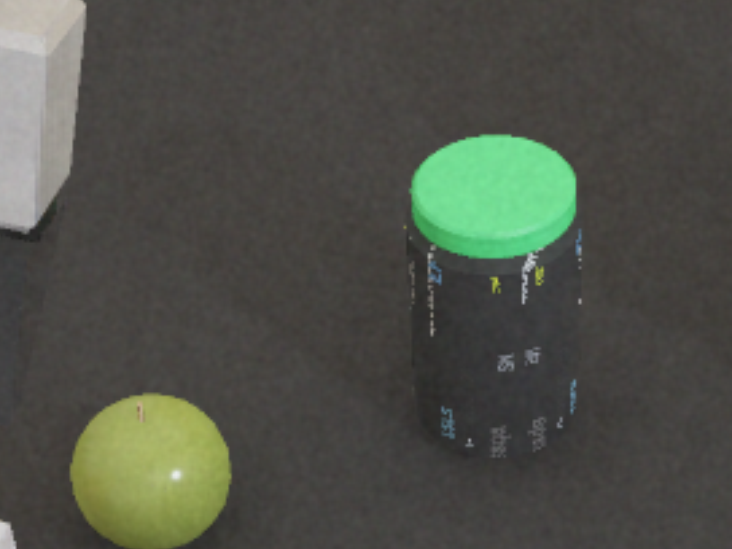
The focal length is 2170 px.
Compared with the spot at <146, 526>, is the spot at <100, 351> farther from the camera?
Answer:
yep
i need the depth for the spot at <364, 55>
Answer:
about 129.4 centimeters
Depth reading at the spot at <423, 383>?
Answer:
about 102.5 centimeters
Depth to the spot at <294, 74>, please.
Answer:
about 128.4 centimeters
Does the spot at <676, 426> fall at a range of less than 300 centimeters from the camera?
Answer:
yep
